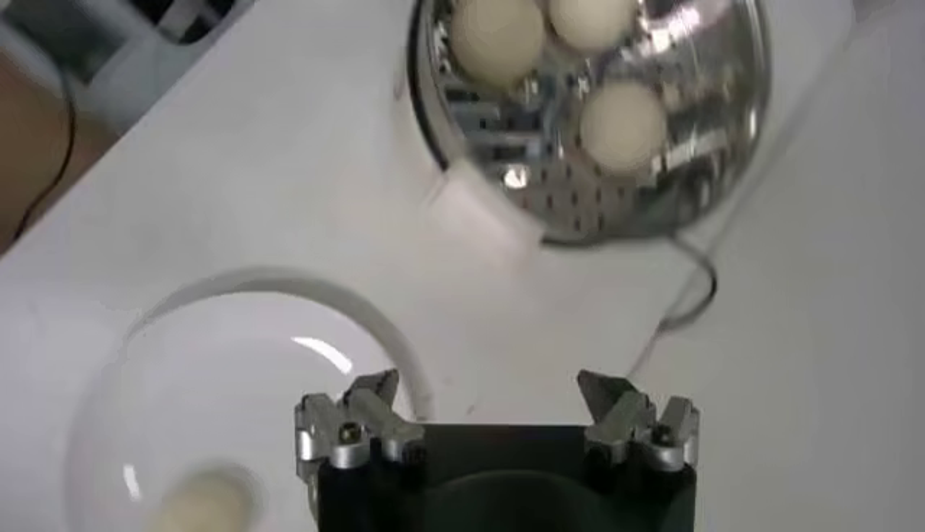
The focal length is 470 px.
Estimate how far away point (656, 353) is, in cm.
58.8
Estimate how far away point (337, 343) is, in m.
0.49
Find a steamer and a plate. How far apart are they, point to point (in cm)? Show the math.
Steamer: at (694, 161), depth ≈ 40.8 cm
Plate: at (175, 349), depth ≈ 45.1 cm
Difference across the image ≈ 50.6 cm
Depth difference = 45.1 − 40.8 = 4.3 cm
Straight-line distance = √(difference across the image² + depth difference²) = √(50.6² + 4.3²) = 50.8 cm
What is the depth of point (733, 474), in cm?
58.6
